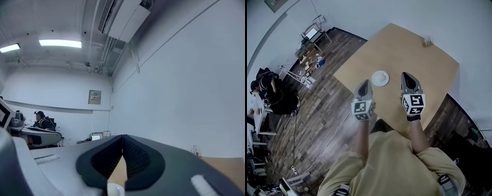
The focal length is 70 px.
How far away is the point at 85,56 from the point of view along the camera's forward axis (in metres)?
2.01

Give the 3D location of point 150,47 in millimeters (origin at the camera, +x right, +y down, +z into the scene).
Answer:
(466, -870, 1038)

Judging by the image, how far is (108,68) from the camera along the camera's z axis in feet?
8.26

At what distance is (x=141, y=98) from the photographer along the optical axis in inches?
45.63

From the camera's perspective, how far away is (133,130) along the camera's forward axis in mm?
1253

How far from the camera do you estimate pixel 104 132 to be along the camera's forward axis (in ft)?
7.16

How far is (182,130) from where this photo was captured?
1.698 feet

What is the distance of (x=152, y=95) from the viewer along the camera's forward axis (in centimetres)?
94.8

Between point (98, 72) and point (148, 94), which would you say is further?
point (98, 72)

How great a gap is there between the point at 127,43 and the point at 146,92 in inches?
55.06

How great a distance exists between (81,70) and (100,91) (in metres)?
1.07

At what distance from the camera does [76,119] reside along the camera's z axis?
207.0cm

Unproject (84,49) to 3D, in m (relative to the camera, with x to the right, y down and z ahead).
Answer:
(-1.121, -1.427, 1.787)

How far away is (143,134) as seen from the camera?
99.6 cm

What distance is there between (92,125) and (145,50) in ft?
8.23

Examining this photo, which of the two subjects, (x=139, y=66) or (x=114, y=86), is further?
(x=114, y=86)

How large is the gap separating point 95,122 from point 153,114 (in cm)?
198.8

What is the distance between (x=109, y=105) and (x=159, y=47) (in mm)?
2206

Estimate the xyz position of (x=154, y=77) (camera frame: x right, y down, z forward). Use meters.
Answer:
(0.439, -0.282, 0.938)

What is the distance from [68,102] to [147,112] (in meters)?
2.35

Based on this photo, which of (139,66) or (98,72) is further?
(98,72)

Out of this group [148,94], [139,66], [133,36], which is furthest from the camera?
[133,36]

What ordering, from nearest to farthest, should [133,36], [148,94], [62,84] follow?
[148,94] → [133,36] → [62,84]
